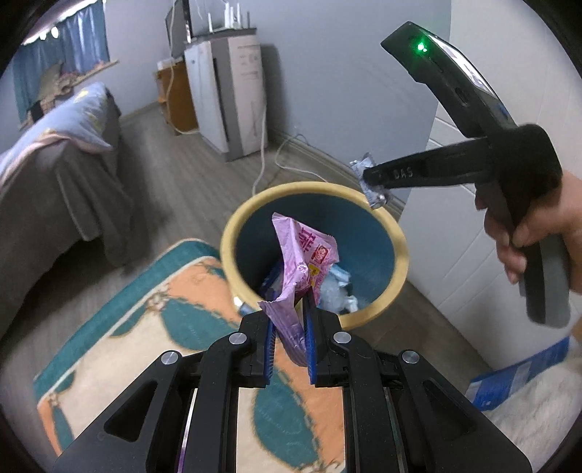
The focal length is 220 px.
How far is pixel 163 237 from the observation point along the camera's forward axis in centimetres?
66.7

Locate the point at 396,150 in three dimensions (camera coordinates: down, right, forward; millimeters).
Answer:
(-258, 302, 559)

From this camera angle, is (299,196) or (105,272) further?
(105,272)

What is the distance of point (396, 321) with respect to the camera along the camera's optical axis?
474 millimetres

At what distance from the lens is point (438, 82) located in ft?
0.259

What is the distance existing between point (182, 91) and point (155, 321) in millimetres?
1407

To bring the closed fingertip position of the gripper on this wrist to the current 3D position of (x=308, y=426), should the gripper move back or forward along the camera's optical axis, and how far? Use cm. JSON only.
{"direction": "forward", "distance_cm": 4.0}

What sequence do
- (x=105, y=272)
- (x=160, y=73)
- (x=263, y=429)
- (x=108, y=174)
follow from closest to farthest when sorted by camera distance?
(x=263, y=429) < (x=105, y=272) < (x=108, y=174) < (x=160, y=73)

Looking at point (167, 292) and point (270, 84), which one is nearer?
point (167, 292)

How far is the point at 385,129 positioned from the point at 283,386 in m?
0.650

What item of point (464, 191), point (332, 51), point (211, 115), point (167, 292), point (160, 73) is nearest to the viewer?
point (167, 292)

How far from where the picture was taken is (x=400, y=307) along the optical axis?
1.629 feet

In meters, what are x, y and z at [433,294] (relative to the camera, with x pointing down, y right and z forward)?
(0.139, 0.357, 0.473)

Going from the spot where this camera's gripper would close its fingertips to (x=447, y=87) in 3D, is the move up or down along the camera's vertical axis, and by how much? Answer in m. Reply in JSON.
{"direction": "up", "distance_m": 0.116}

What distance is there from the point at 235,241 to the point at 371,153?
0.544 m

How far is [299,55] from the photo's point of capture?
24.15 inches

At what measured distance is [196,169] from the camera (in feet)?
3.063

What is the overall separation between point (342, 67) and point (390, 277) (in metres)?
0.629

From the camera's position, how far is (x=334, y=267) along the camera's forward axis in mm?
469

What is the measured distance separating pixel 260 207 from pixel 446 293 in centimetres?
46.5

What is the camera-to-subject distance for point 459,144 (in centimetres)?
8.0

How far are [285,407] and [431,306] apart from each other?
18.94 inches

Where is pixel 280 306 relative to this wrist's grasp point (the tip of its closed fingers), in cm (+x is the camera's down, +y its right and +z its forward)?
(-0.5, -0.5, -3.5)

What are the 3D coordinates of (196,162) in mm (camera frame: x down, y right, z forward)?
(-375, -460, 973)

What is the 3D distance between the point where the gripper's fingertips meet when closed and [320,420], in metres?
0.161

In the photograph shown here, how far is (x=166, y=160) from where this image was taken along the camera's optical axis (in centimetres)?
102.6

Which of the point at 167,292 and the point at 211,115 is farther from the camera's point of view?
the point at 211,115
